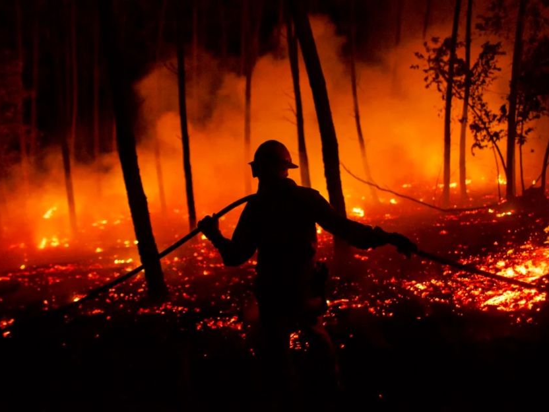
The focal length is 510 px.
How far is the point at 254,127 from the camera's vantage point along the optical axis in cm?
2796

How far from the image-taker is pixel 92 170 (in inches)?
1195

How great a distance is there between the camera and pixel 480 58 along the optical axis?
16.1m

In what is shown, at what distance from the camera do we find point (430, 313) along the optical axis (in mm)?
6755

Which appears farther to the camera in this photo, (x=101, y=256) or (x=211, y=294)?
(x=101, y=256)

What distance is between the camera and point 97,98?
103 feet

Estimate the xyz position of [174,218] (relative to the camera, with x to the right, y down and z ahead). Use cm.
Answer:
(-458, 59, 2356)

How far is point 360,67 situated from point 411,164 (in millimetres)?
5894

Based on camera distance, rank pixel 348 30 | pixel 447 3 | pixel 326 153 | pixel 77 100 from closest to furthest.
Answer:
pixel 326 153 → pixel 348 30 → pixel 447 3 → pixel 77 100

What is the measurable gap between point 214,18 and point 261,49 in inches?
127

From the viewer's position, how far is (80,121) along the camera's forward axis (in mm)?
32645

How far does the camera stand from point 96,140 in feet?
99.5

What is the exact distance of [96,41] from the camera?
89.0 ft

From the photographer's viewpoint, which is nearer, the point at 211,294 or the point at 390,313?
the point at 390,313

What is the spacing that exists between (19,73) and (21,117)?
2356mm

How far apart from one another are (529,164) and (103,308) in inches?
1030

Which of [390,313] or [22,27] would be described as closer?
[390,313]

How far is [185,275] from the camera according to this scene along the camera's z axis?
1175 centimetres

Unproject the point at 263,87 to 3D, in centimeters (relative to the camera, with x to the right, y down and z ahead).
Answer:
(-57, -620, 2685)

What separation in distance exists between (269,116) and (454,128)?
9.83 meters

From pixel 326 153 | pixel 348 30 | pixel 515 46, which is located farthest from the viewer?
pixel 348 30

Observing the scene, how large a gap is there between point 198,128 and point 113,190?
5942mm

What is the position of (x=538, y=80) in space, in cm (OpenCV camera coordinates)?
(791, -377, 1531)
